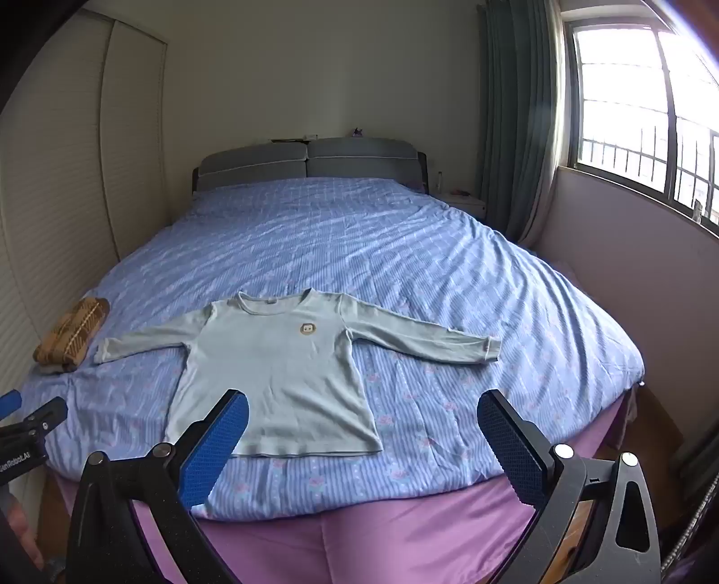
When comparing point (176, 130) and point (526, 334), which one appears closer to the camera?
point (526, 334)

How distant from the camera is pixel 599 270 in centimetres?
117.1

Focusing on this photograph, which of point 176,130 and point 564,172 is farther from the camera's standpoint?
point 176,130

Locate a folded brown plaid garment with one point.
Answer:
[72,333]

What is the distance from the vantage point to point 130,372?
402mm

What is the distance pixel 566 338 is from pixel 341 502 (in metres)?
0.576

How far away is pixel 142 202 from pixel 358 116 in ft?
6.434

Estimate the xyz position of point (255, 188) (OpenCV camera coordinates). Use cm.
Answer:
(-72.3, -81.5, 163.6)

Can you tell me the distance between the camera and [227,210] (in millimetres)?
1428

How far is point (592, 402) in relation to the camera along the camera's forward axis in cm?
38.4

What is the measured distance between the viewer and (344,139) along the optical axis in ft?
6.288

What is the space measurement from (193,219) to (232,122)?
1.148 m

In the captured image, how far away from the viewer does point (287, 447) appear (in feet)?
1.112

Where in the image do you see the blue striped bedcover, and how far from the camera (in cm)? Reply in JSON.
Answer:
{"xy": [360, 243], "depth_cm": 89.3}

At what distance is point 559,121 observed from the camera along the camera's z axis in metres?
1.124

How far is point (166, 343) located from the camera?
0.473 m

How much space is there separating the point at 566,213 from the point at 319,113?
2.058 meters

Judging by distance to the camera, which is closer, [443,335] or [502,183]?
[443,335]

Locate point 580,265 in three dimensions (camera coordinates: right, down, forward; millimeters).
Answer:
(1360, -276, 1325)
